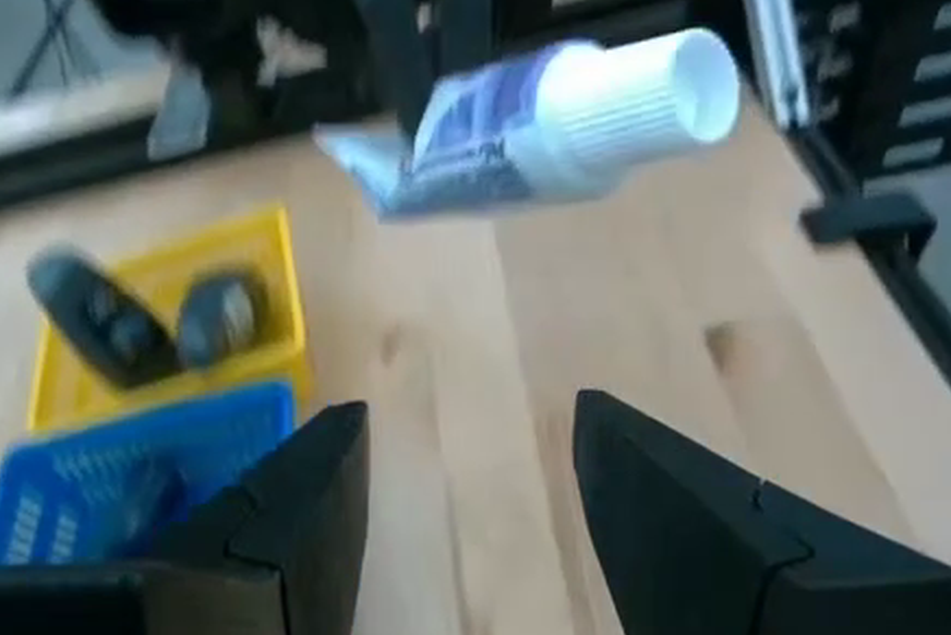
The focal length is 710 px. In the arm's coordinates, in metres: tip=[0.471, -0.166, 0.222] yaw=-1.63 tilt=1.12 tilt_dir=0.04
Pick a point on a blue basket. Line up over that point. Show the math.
Blue basket: pixel (94, 485)
Where the gripper would land: below the picture
Error right in the picture: about -0.220 m
Error up in the picture: about 0.120 m
Picture right, in the arm's axes = (cos(yaw), sin(yaw)) = (cos(-1.63), sin(-1.63)) = (-0.059, -0.998)
Picture up, in the arm's axes = (-sin(yaw), cos(yaw)) = (0.998, -0.059)
Move = error right * picture right + error up * picture up = -0.220 * (-0.059, -0.998) + 0.120 * (0.998, -0.059) = (0.133, 0.212) m
Target = tip + move = (0.471, -0.166) + (0.133, 0.212) = (0.604, 0.046) m
Distance to move = sqrt(0.133^2 + 0.212^2) = 0.250 m
Lined up to begin with (within 0.02 m)? 0.250 >= 0.02, so no
